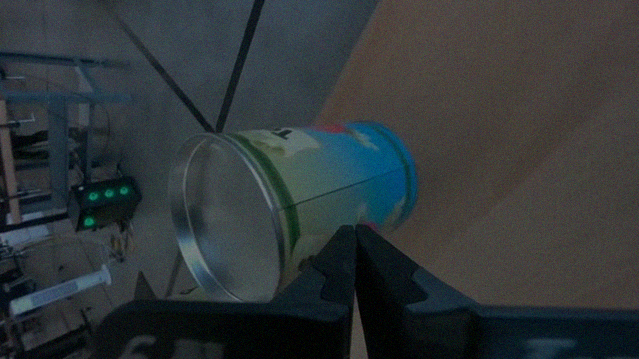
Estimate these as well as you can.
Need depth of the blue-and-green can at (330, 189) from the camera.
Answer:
0.113 metres
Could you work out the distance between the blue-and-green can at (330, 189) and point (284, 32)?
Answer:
1.539 metres
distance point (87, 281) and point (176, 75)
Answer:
2.352 metres
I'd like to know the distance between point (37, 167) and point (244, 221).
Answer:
3.088 metres
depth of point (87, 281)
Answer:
3.099 metres
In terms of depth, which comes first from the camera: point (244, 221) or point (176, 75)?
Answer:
Point (244, 221)
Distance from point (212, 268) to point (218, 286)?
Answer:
0.008 metres
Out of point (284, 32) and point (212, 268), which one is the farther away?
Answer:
Point (284, 32)
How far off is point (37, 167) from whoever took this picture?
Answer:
2.380 metres
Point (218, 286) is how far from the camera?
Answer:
0.130 metres
